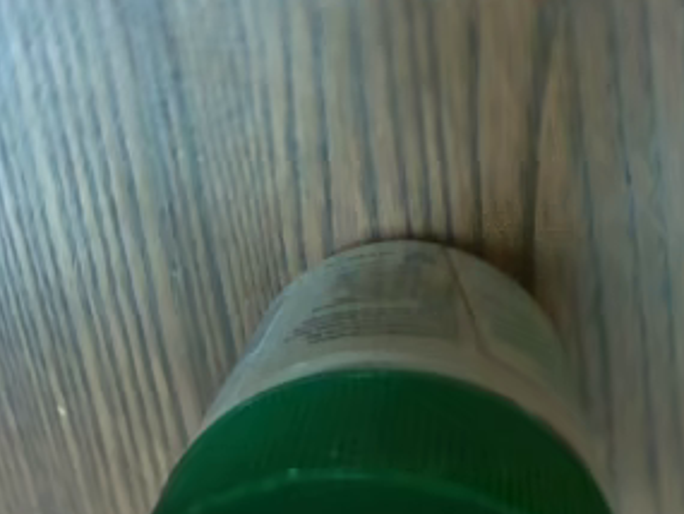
1. How far into the scene is the point at (x=651, y=399), counting from the camera (meters)? A rough figure will do.
0.16 m.
2. Check: the point at (x=447, y=299) nearer than 0.055 m to camera? Yes or no?
No.
3. What is the distance between the point at (x=474, y=8) and the point at (x=447, y=299), measured point to point (meters)? A rough figure will do.
0.06 m.
4. Estimate the distance between the camera and the point at (x=20, y=128). Report lengths in meters. A rough figure will do.
0.16 m.
5. From the camera's point of view, is the point at (x=474, y=8) or the point at (x=159, y=349) farther away?
The point at (x=159, y=349).
6. Guess how far the point at (x=404, y=205) is from the lens. Report lengths in meters. A rough figure will do.
0.16 m.
7. Is the gap between the camera and the point at (x=265, y=267) smaller than 0.2 m? Yes or no?
Yes.
